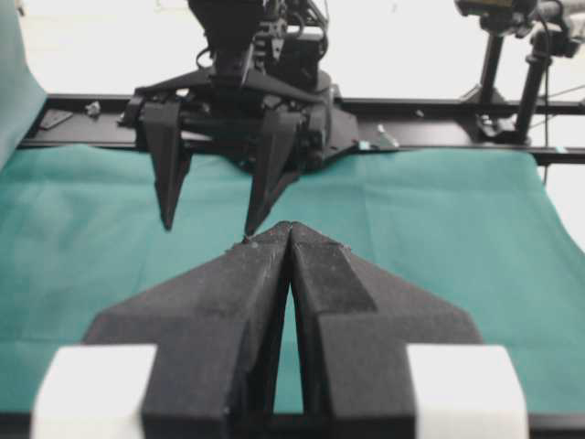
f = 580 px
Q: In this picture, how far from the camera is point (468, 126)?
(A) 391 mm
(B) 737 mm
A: (B)
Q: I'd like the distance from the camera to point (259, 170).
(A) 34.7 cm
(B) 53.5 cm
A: (A)
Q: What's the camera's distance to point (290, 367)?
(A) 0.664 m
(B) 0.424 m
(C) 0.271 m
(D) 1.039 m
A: (B)
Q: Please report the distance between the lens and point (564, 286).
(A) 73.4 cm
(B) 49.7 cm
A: (B)
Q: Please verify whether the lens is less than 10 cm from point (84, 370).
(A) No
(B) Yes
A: (B)
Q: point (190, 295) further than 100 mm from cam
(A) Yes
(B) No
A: (B)
